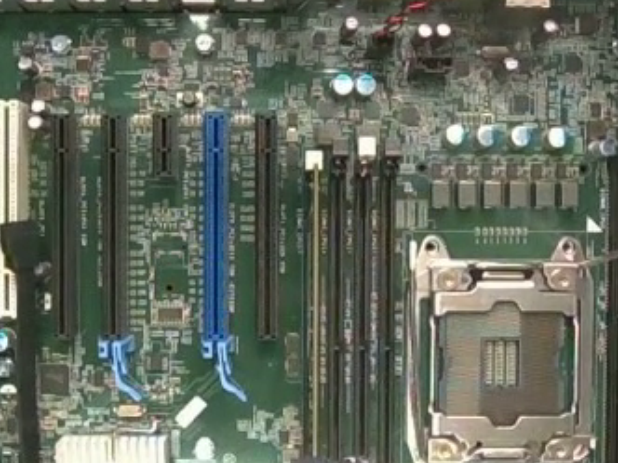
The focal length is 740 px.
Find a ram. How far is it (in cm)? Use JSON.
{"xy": [315, 315], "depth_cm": 30.1}
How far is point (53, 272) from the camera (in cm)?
29.4
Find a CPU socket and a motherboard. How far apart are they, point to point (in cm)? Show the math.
CPU socket: at (501, 354), depth: about 30.1 cm
Motherboard: at (248, 391), depth: about 30.3 cm
Offset across the image: about 10.5 cm
Depth offset = 30.3 - 30.1 = 0.2 cm
Total distance = sqrt(offset across the image^2 + depth offset^2) = sqrt(10.5^2 + 0.2^2) = 10.5 cm
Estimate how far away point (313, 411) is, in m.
0.300
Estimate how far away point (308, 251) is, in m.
0.301
